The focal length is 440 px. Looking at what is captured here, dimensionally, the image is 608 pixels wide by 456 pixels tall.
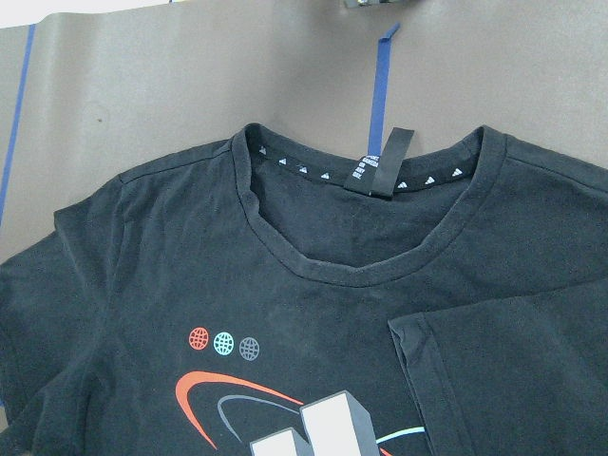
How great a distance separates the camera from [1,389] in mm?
431

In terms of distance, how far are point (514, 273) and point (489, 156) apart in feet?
0.260

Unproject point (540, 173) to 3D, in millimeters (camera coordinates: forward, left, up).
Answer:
(286, -153, 35)

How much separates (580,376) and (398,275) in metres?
0.123

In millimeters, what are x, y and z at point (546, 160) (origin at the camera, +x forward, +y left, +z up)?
(286, -158, 43)

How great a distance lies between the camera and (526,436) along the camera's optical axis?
0.270 m

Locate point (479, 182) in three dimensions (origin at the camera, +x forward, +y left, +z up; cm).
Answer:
(29.5, -11.7, 2.9)

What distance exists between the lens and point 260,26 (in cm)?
38.6

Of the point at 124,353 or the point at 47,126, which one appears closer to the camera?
the point at 124,353

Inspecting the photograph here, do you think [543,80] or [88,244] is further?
[88,244]

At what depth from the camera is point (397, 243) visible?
318mm

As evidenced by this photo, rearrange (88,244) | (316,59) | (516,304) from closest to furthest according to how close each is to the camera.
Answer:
1. (516,304)
2. (316,59)
3. (88,244)

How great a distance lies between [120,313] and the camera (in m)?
0.390

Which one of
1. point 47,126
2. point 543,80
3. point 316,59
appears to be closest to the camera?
point 543,80

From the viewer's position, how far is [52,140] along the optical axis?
1.491 feet

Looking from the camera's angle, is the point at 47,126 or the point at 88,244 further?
the point at 47,126

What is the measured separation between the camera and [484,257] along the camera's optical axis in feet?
0.973

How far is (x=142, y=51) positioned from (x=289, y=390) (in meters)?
0.344

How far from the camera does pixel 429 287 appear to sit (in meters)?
0.305

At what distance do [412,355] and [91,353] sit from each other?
11.11 inches

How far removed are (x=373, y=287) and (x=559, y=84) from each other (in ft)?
0.616

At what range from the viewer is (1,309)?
0.443m

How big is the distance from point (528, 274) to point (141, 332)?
12.14 inches
